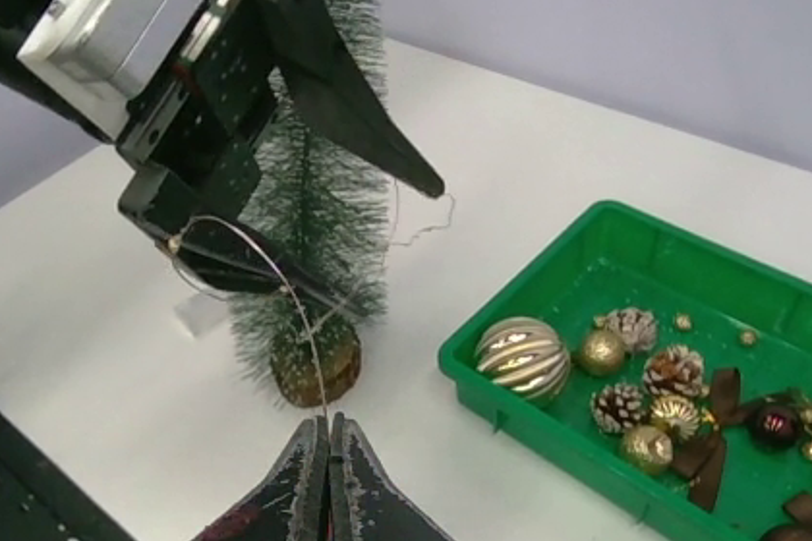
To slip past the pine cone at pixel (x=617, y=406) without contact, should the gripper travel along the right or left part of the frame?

Left.

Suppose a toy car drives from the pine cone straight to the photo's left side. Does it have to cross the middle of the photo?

Yes.

